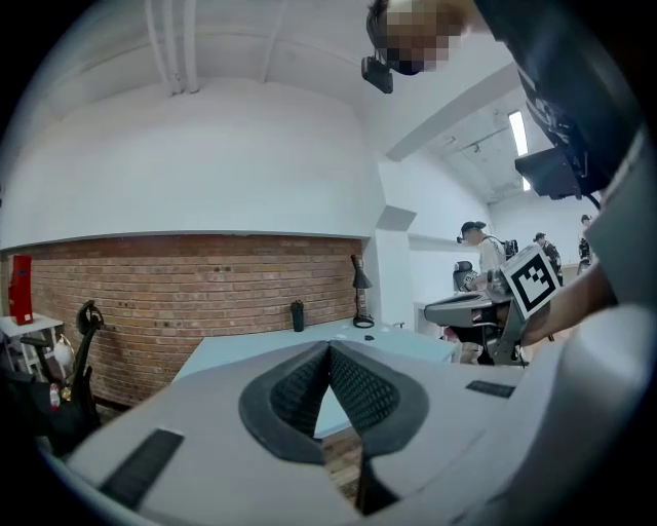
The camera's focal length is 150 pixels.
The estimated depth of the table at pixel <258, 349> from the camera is 71.0 cm.
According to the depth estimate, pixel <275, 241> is 104.7 cm from the camera.
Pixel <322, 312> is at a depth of 115.0 cm.
